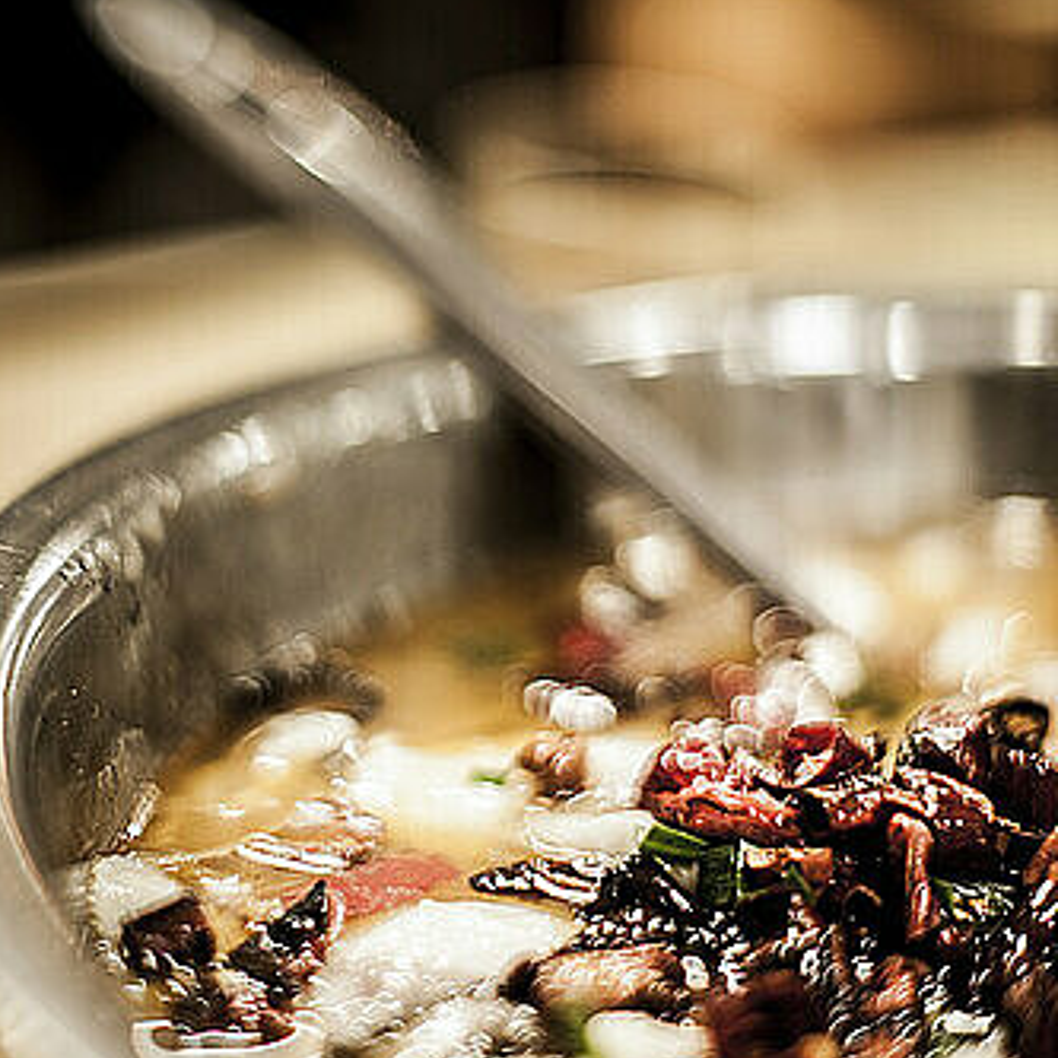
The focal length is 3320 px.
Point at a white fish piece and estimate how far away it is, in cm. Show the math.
Position in the image: (424, 961)
Edges: (309, 1005), (551, 913)
Span in the image = √((551 − 309)² + (1005 − 913)²) = 259 px
Actual span ≈ 3.5 cm
Depth = focal length × actual span / span in the image = 3320 × 3.5 / 259 = 44.9 cm
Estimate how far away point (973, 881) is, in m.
0.45
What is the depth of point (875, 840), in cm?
44.1
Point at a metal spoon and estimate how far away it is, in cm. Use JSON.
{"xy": [417, 233], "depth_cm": 54.6}
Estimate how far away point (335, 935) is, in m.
0.45
